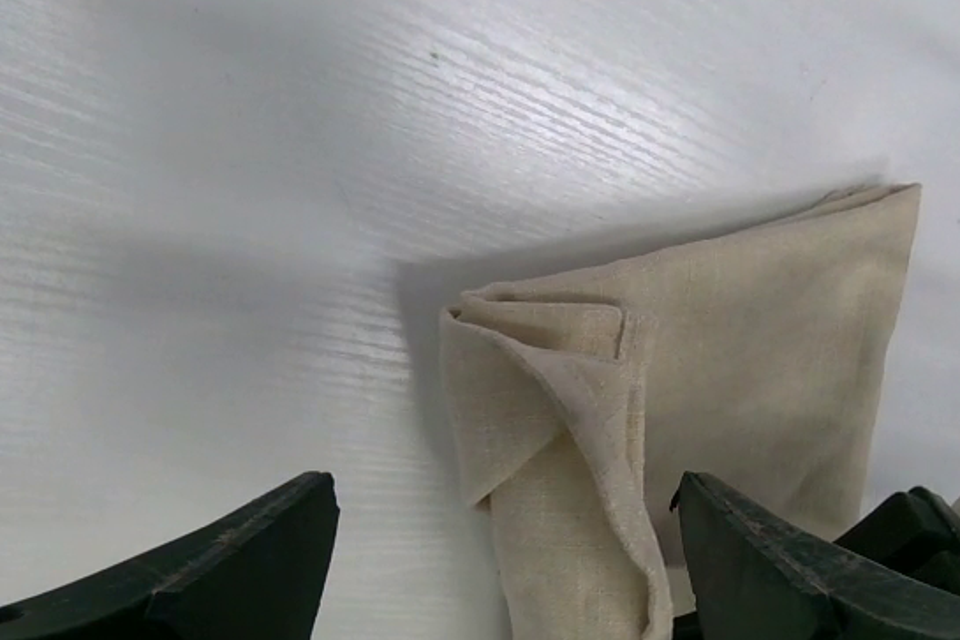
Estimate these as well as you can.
Please estimate how far the cloth at (726, 357) lies ahead of the gripper tips along its pointing axis. Reply in plain English.
93 mm along the approach axis.
What is the lateral distance, with direction, from the gripper tips to the cloth at (726, 357)? Reply in plain English.
Maybe 77 mm right.
